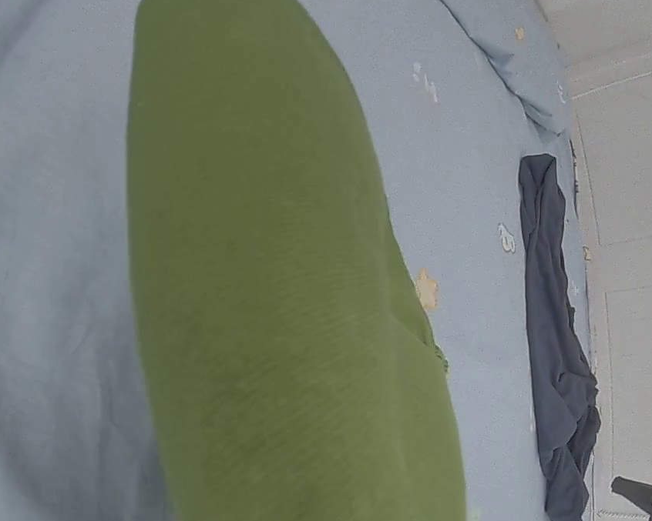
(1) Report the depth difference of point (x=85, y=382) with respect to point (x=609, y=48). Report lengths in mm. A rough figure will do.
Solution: -986mm
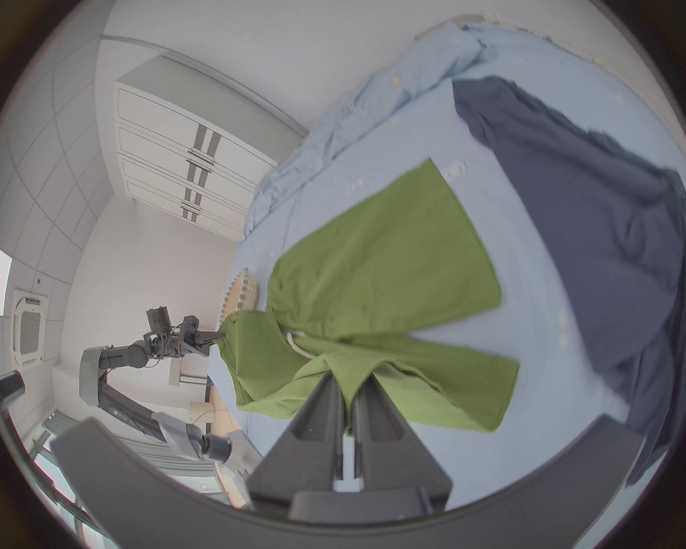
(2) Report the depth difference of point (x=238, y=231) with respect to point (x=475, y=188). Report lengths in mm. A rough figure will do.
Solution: 1937mm
